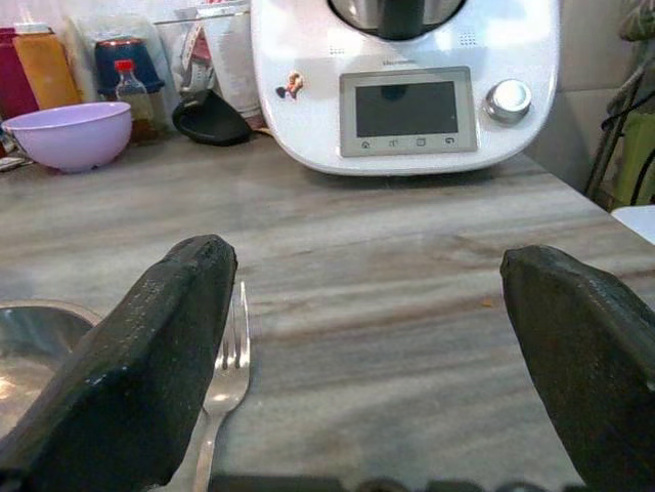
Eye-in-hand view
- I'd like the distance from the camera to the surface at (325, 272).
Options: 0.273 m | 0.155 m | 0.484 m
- 0.273 m
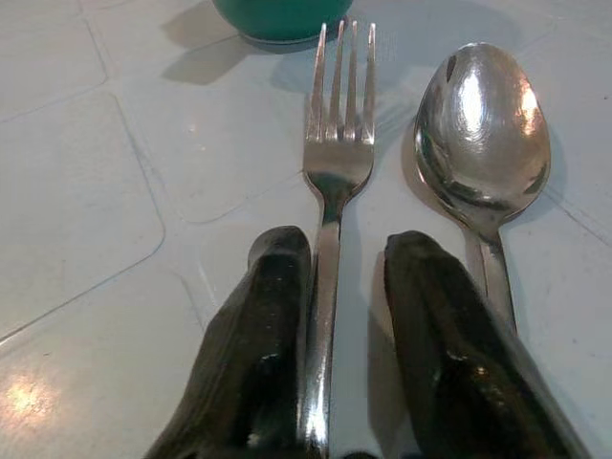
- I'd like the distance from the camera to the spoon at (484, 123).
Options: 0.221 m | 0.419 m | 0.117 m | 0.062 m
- 0.117 m
